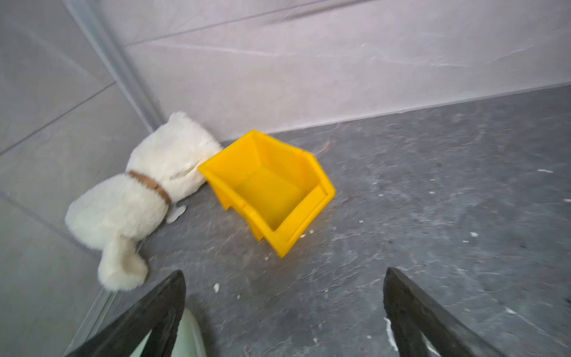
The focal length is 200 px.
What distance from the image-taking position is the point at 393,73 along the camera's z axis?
448mm

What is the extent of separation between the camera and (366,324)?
20.8 centimetres

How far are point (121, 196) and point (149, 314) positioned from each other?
29.0 cm

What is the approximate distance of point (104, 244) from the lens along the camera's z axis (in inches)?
10.59

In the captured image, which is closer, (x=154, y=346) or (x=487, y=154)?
(x=154, y=346)

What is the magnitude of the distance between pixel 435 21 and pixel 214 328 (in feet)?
1.98

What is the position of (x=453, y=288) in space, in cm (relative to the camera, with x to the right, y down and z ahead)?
(18.3, 12.0, 21.7)

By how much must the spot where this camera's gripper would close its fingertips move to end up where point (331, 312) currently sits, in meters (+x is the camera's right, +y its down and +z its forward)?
(0.052, 0.097, 0.127)

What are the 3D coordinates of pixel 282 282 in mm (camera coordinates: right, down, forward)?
(-4, 132, 252)

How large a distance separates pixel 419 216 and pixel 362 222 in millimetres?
77

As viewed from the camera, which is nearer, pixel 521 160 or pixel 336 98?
pixel 521 160

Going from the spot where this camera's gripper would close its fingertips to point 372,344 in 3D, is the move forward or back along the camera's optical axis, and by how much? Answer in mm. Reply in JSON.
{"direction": "forward", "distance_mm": 103}

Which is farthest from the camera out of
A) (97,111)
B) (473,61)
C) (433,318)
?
(473,61)

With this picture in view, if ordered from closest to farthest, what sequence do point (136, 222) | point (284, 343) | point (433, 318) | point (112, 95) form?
point (433, 318) < point (284, 343) < point (136, 222) < point (112, 95)

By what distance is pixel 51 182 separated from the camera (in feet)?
0.96

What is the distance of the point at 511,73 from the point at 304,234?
1.910 feet

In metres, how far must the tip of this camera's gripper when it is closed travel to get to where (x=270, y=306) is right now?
0.17

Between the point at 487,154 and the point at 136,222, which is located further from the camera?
the point at 487,154

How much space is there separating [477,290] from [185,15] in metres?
0.57

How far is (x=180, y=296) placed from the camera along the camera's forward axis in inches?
3.58

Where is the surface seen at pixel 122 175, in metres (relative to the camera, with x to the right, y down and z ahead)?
(-0.257, 0.008, 0.313)

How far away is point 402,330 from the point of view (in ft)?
0.27

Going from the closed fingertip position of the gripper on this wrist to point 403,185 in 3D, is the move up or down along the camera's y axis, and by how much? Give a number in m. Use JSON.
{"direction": "up", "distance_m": 0.028}

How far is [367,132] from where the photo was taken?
0.44 metres

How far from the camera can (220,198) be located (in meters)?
0.33

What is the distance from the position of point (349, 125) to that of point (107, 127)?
0.50 m

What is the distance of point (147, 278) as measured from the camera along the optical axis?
0.29m
